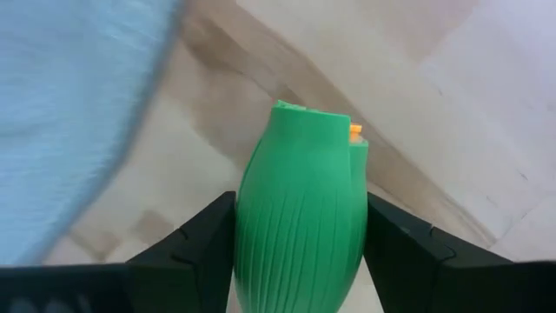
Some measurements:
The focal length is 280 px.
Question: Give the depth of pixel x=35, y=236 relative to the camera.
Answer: approximately 14.6 cm

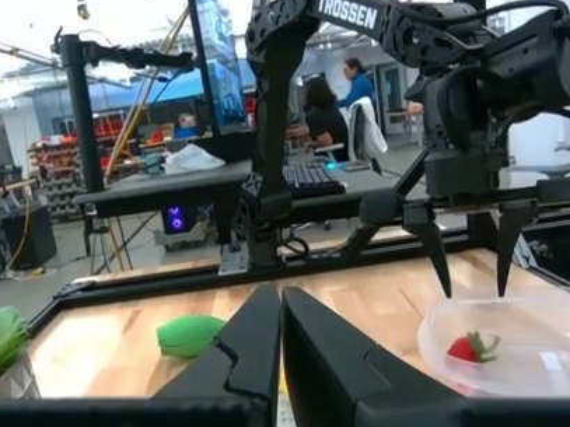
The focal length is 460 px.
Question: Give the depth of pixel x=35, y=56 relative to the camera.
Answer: approximately 413.3 cm

